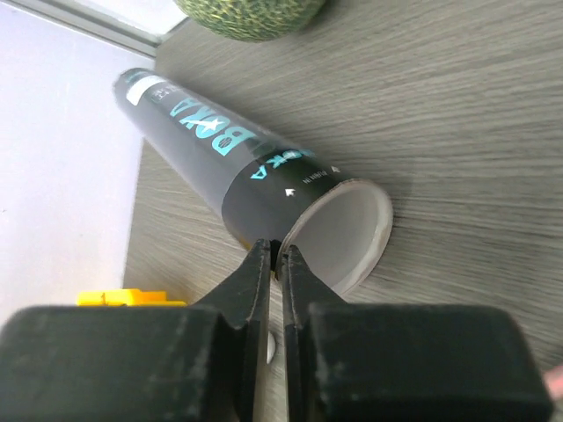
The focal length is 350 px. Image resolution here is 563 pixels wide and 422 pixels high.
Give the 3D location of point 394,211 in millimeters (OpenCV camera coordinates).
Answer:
(58, 0, 178)

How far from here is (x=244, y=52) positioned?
0.315 metres

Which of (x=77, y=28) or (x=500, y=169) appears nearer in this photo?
(x=500, y=169)

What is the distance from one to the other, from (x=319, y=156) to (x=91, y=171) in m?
0.471

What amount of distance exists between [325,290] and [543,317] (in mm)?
92

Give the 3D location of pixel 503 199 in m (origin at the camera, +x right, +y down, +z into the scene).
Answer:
(0.090, -0.005, 0.140)

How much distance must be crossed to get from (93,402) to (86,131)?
2.000 feet

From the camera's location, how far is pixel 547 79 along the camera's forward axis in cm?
13.3

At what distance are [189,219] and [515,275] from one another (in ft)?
0.983

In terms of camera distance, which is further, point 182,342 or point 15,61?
point 15,61

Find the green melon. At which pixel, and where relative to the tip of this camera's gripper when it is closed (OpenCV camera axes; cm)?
[250, 13], offset (-1.6, -13.0, 4.4)

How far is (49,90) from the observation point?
1.658ft

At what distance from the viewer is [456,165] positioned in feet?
0.512

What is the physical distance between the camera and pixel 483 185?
14.6cm

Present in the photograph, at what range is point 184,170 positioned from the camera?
227mm

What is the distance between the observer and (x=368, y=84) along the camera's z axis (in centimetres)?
20.0

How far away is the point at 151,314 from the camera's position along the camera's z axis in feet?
0.112

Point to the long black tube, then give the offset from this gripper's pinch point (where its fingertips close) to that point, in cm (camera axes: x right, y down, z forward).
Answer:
(201, 150), offset (-4.6, -5.4, 5.8)

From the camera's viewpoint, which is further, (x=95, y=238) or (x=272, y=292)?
(x=95, y=238)
